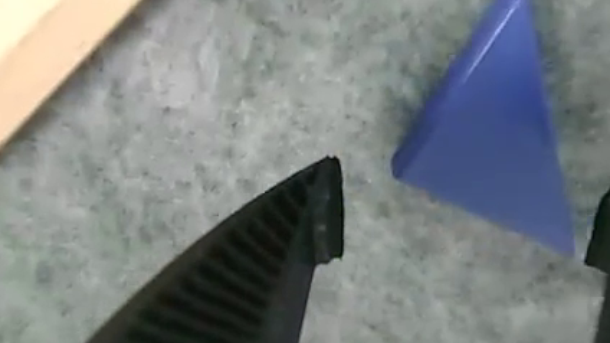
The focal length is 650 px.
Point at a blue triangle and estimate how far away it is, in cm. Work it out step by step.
Position in the image: (488, 121)
Opposite edges: (404, 139), (548, 112)
Span in pixels = √((548 − 404)² + (139 − 112)²) = 147 px
Real span ≈ 3.1 cm
Depth = focal length × real span / span in pixels = 650 × 3.1 / 147 = 13.7 cm
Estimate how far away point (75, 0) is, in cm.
12.2
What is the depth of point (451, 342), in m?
0.165
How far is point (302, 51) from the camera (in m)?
0.135
